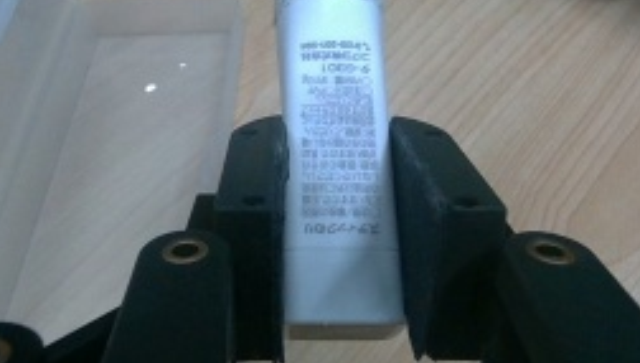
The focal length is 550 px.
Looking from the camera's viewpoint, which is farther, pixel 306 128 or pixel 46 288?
pixel 46 288

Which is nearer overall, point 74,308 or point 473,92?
point 74,308

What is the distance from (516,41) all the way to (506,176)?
0.225 ft

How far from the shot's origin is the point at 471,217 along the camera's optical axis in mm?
76

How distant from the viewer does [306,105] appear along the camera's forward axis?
10.4 centimetres

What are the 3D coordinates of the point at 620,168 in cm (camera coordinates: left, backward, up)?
(-10.6, -20.2, 0.5)

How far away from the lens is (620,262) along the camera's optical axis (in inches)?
7.23

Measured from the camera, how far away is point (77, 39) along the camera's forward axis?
228 mm

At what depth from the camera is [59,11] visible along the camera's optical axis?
8.37 inches

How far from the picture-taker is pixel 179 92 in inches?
8.81

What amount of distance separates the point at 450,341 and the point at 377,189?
0.028 m

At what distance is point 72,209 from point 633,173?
0.201m

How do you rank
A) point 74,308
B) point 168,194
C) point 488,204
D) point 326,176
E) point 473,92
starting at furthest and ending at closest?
1. point 473,92
2. point 168,194
3. point 74,308
4. point 326,176
5. point 488,204

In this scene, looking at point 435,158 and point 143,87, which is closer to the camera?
point 435,158

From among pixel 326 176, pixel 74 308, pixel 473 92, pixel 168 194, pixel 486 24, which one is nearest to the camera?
pixel 326 176

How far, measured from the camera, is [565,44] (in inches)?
9.18

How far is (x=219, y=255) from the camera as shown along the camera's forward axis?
7.2cm

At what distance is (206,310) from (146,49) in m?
0.200

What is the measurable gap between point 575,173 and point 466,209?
0.143 meters

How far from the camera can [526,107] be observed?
0.216m

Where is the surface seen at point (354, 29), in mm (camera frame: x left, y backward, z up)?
(-7, -112, 31)

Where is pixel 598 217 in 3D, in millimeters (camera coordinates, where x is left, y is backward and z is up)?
(-93, -192, -12)

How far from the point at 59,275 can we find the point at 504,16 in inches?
8.17
